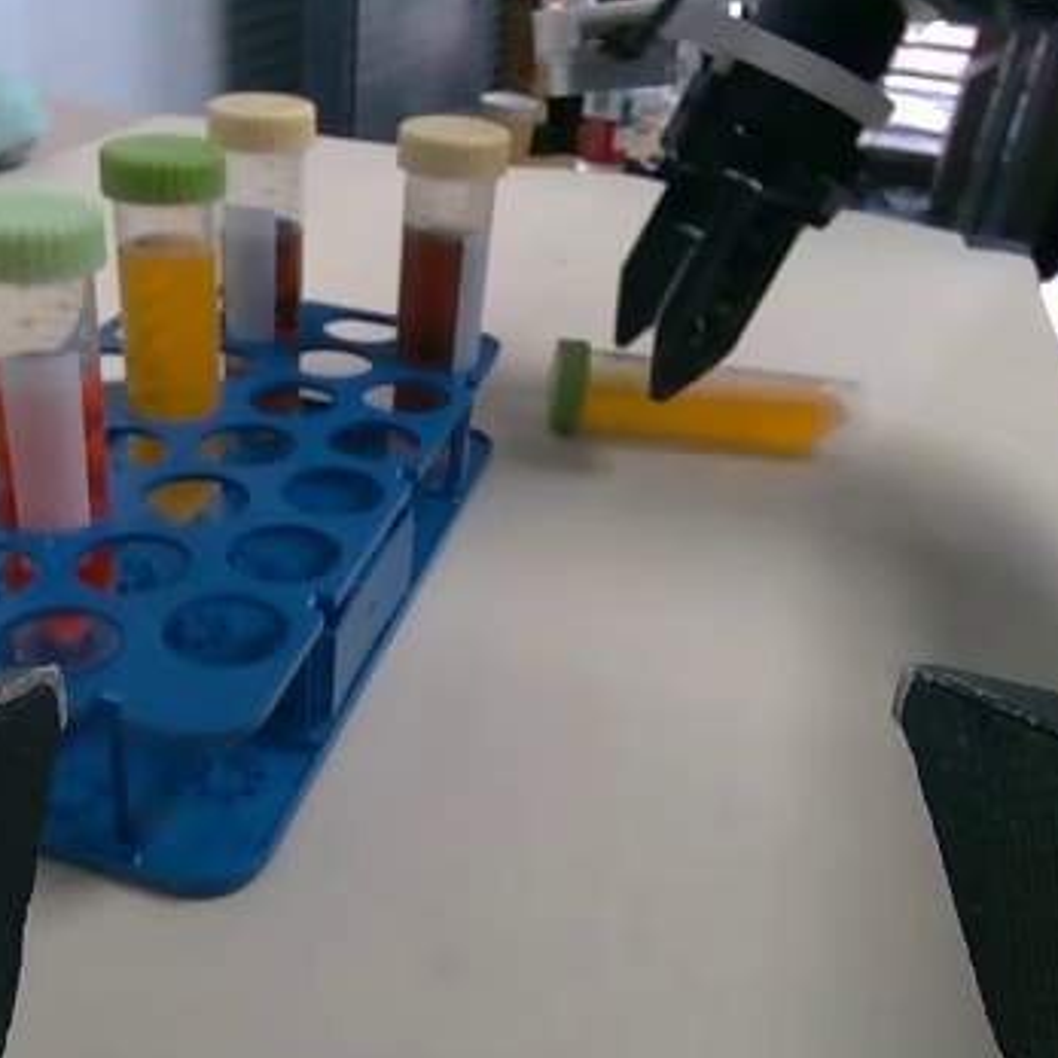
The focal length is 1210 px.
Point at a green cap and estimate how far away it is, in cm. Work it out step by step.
Position in the image: (150, 166)
Endpoints: (102, 170), (224, 170)
Apparent span = 224 - 102 = 122 px
Actual span ≈ 3.2 cm
Distance from the camera = focal length * actual span / apparent span = 1210 * 3.2 / 122 = 31.7 cm
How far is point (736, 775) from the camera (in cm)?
29.6
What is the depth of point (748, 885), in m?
0.265
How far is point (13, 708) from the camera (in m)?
0.092
